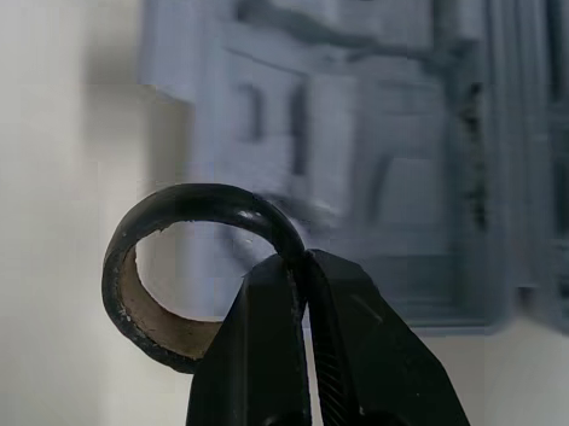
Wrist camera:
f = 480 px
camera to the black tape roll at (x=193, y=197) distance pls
9 cm.
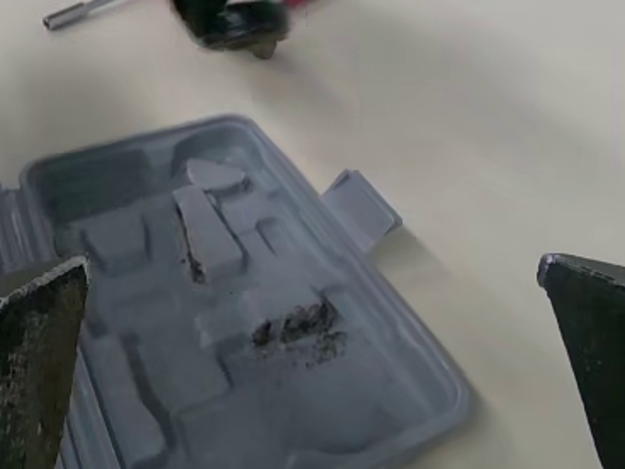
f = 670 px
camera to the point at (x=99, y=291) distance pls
27 cm.
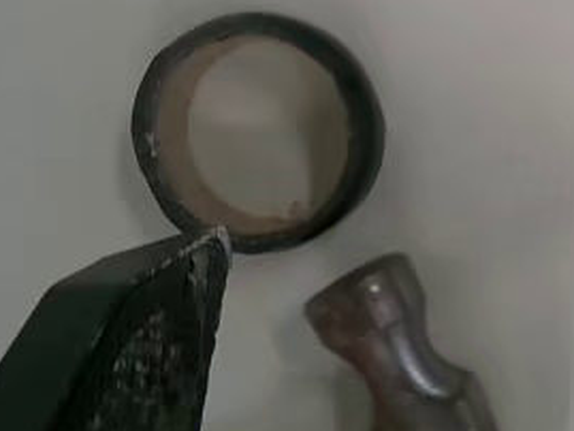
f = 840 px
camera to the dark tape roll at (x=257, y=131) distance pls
15 cm.
